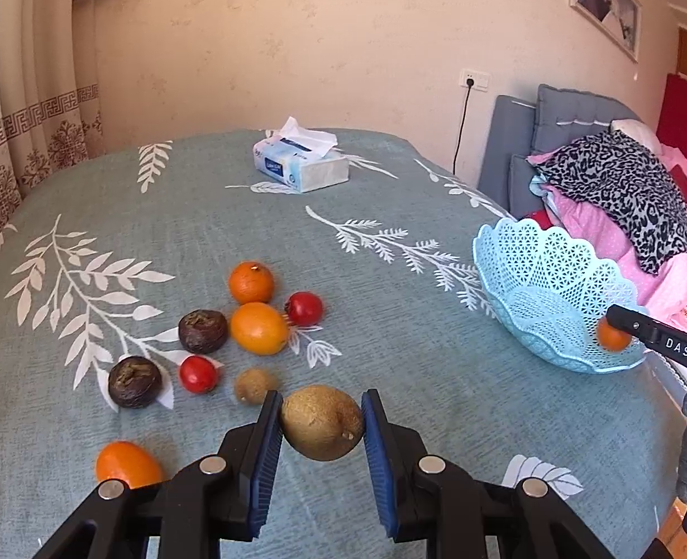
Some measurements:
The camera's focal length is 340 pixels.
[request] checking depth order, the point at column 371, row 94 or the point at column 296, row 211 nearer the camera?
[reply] the point at column 296, row 211
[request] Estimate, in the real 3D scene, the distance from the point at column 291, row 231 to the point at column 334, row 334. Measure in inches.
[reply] 6.3 inches
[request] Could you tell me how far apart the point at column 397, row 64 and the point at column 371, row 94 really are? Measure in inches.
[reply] 7.0 inches
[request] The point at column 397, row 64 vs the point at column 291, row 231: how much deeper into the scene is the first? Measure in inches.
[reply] 31.7 inches
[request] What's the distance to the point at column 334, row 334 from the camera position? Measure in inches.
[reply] 10.9 inches
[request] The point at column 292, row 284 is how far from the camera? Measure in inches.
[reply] 12.7 inches
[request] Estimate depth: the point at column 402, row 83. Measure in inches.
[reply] 49.4 inches
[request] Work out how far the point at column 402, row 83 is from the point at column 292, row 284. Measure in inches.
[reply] 50.4 inches
